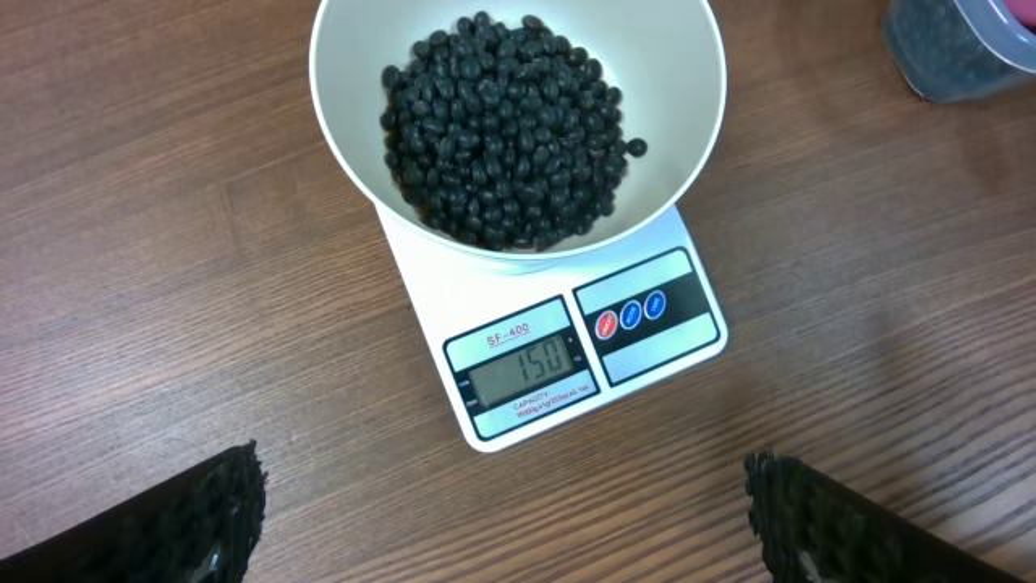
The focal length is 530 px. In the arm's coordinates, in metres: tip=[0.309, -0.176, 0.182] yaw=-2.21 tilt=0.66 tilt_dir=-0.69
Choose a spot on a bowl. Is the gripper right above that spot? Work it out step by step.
Bowl: pixel (653, 41)
Going straight down, the gripper lands at: (501, 429)
Error right in the image ≈ 0.068 m
Error up in the image ≈ 0.184 m
Image right, in the arm's axes = (cos(yaw), sin(yaw)) = (cos(-2.21), sin(-2.21)) = (-0.597, -0.803)
Image up, in the arm's axes = (-sin(yaw), cos(yaw)) = (0.803, -0.597)
Move = error right * image right + error up * image up = 0.068 * (-0.597, -0.803) + 0.184 * (0.803, -0.597) = (0.107, -0.164) m
Goal = tip + move = (0.309, -0.176) + (0.107, -0.164) = (0.416, -0.340) m
Distance to move = sqrt(0.107^2 + (-0.164)^2) = 0.196 m
Lined up (within 0.02 m)? 0.196 >= 0.02, so no
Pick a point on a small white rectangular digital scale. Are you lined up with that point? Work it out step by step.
Small white rectangular digital scale: pixel (556, 334)
Going straight down, the gripper lands at: (501, 429)
Error right in the image ≈ 0.026 m
Error up in the image ≈ 0.048 m
Image right, in the arm's axes = (cos(yaw), sin(yaw)) = (cos(-2.21), sin(-2.21)) = (-0.597, -0.803)
Image up, in the arm's axes = (-sin(yaw), cos(yaw)) = (0.803, -0.597)
Move = error right * image right + error up * image up = 0.026 * (-0.597, -0.803) + 0.048 * (0.803, -0.597) = (0.023, -0.050) m
Goal = tip + move = (0.309, -0.176) + (0.023, -0.050) = (0.332, -0.226) m
Distance to move = sqrt(0.023^2 + (-0.050)^2) = 0.055 m
Lined up (within 0.02 m)? 0.055 >= 0.02, so no
